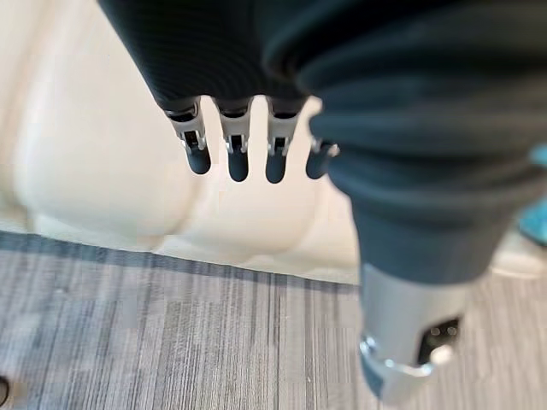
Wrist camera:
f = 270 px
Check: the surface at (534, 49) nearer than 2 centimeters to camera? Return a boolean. false
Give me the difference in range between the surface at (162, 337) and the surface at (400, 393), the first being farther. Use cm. 51.4 centimeters
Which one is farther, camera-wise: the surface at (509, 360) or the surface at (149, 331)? the surface at (509, 360)
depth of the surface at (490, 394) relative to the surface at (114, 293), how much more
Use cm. 64.7 centimeters
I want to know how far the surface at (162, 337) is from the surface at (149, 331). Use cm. 3.2 centimeters
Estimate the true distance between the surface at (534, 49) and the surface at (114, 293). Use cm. 65.3 centimeters
